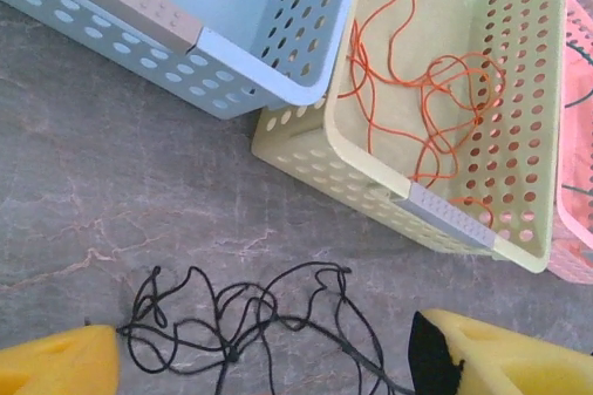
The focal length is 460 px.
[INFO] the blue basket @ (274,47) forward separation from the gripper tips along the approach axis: 7.9 inches
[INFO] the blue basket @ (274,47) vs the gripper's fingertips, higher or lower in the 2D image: higher
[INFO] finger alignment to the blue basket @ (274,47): 0.2 inches right / 0.7 inches up
